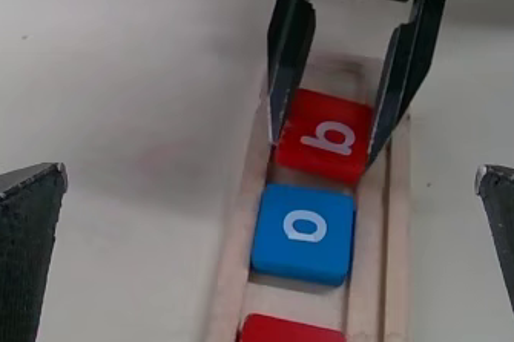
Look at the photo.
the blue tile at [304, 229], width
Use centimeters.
About 3.1 cm
